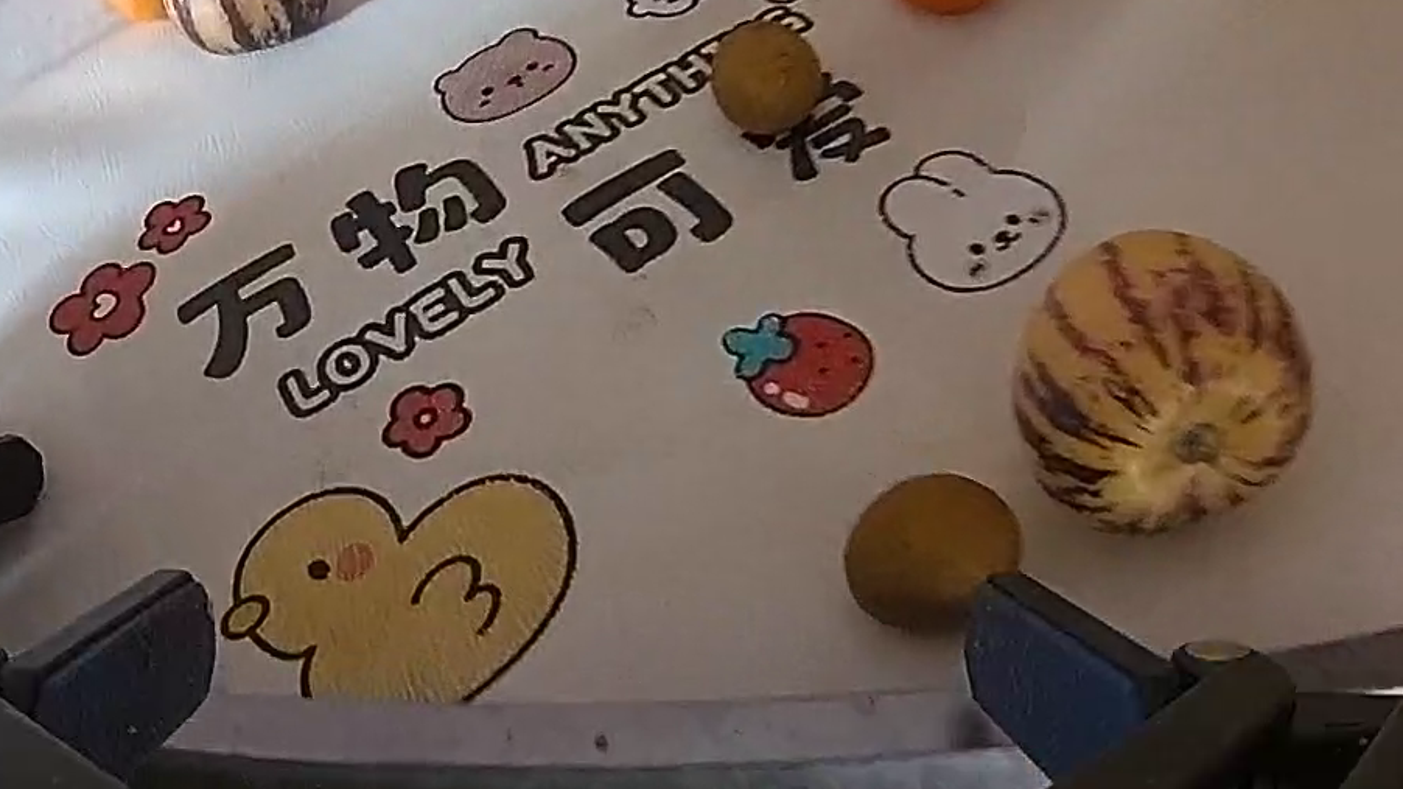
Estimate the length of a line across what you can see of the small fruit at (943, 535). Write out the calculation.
Actual size ≈ 3.0 cm
Edges: (868, 617), (988, 488)
Size in the image = √((988 - 868)² + (617 - 488)²) = 176 px
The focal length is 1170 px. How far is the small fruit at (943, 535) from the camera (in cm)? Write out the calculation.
Depth = focal length · actual size / size in the image = 1170 · 3.0 / 176 = 19.9 cm
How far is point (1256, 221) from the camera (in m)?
0.232
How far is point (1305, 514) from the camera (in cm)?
18.8
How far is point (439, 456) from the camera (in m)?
0.241
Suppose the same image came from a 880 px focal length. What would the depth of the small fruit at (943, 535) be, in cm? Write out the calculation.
Depth = focal length · actual size / size in the image = 880 · 3.0 / 176 = 15.0 cm
